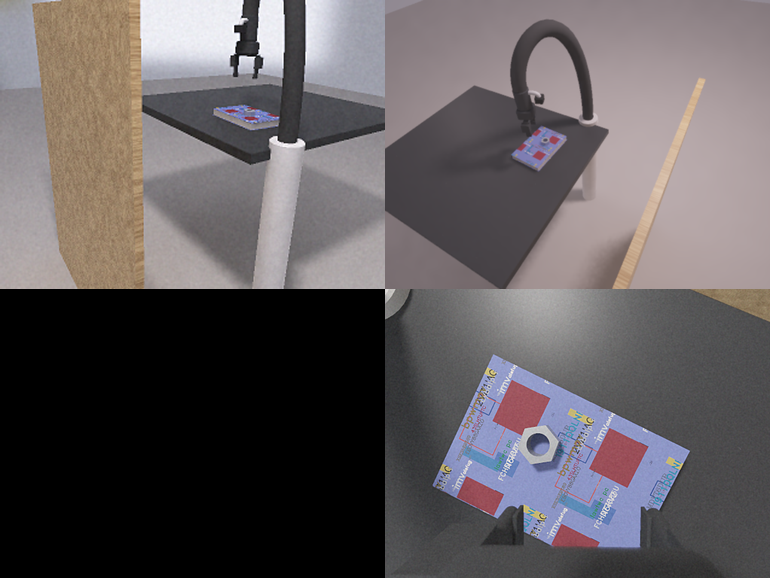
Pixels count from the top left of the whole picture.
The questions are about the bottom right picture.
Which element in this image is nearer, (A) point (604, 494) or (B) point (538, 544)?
(A) point (604, 494)

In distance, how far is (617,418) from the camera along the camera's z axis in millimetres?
247

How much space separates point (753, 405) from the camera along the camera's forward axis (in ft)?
0.87

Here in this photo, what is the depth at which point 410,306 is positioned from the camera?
0.27 metres

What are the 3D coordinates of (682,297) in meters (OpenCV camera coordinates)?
(0.103, -0.135, 0.262)

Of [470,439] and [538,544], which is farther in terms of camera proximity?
[538,544]

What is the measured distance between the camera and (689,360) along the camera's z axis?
0.26m

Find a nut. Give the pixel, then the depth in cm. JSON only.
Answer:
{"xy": [528, 450], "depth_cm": 23.8}

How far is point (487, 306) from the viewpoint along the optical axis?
0.883 feet

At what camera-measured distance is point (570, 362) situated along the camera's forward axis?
10.58 inches

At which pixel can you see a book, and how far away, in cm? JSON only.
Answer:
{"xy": [581, 470], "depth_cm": 25.1}

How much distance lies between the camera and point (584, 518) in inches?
9.97

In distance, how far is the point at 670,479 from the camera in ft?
0.81

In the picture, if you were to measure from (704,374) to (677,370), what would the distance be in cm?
2.7

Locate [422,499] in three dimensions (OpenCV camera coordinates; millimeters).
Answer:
(-164, 70, 282)

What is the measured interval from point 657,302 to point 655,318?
0.02 meters

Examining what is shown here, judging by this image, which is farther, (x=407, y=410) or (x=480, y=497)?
(x=407, y=410)

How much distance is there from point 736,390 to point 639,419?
0.10m

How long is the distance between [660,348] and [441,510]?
11.11 inches
